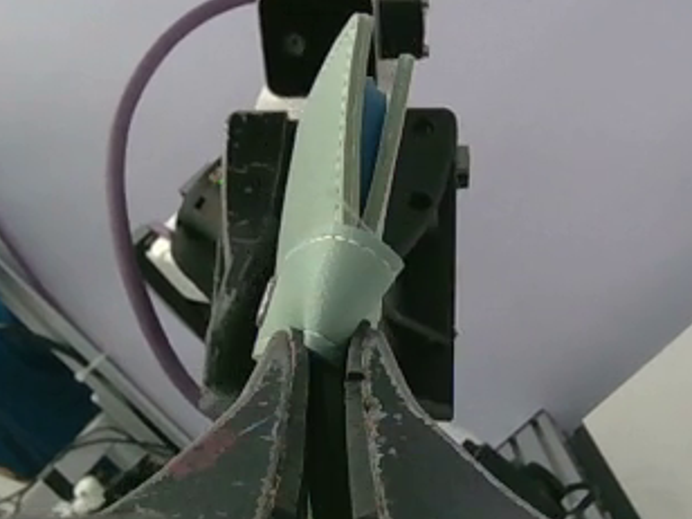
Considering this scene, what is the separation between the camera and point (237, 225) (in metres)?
0.257

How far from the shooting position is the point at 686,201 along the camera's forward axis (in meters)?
0.872

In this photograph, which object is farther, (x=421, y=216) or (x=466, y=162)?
(x=466, y=162)

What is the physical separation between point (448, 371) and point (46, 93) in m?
0.690

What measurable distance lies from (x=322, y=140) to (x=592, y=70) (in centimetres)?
74.6

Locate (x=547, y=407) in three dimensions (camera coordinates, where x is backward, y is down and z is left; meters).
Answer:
(-0.926, 0.155, -0.211)

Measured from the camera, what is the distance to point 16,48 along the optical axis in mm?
841

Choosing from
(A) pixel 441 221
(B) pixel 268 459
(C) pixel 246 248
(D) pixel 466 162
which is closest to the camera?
(B) pixel 268 459

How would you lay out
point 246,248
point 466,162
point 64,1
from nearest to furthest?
point 246,248
point 466,162
point 64,1

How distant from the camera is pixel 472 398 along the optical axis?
0.924 m

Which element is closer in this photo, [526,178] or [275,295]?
[275,295]

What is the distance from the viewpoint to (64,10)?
833mm

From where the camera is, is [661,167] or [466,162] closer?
[466,162]

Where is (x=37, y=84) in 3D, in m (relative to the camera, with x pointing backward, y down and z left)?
(-0.849, -0.170, 0.299)

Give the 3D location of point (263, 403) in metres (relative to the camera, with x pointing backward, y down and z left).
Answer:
(-0.108, 0.017, 0.010)

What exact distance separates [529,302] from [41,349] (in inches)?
19.35

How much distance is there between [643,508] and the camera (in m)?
0.677

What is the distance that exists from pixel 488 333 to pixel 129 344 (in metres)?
0.368

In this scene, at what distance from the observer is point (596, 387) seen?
91.9 cm

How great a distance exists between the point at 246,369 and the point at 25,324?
2.368 feet

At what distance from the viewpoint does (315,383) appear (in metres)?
0.122

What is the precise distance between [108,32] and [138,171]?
13.6 cm

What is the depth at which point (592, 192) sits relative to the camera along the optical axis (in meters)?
0.872
